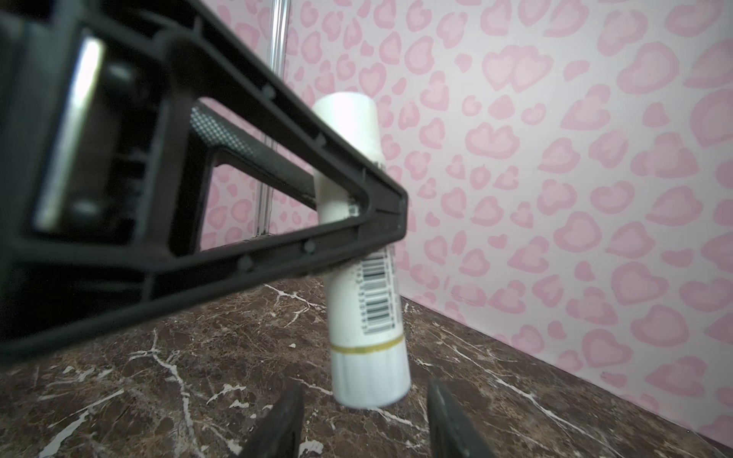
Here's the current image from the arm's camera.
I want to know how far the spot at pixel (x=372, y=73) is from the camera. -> Roughly 63.1 cm
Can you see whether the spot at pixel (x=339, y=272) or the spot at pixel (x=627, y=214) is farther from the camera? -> The spot at pixel (x=627, y=214)
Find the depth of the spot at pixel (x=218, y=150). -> Roughly 8.8 cm
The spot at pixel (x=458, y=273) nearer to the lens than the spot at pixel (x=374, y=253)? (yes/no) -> No
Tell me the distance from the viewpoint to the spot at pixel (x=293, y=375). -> Roughly 36.2 cm
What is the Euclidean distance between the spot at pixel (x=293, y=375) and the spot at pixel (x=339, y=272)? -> Roughly 35.0 cm
